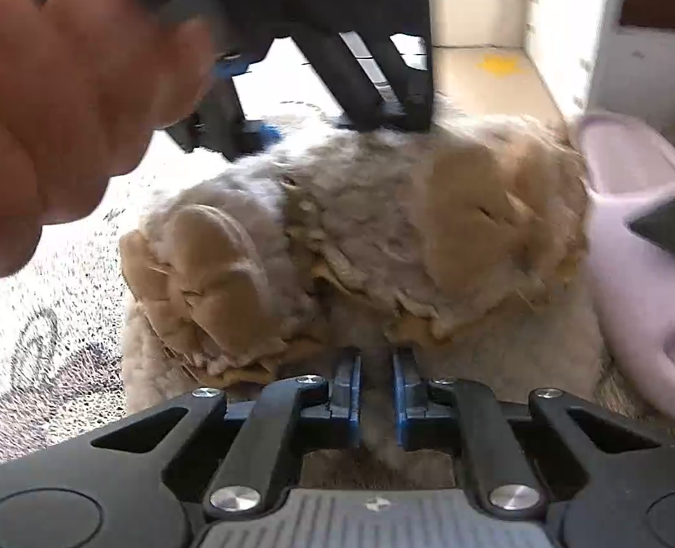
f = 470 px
Q1. Would you say the point at 540,338 is behind the point at 174,458, depth-wise, from the camera's view? Return a boolean.
A1. true

Q2. From where this photo was taken, how far away is the point at 625,125 (centimetres)? Just the number.
A2. 28.0

Q3. Is the point at 625,91 or the point at 166,427 the nearer one?
A3. point at 166,427

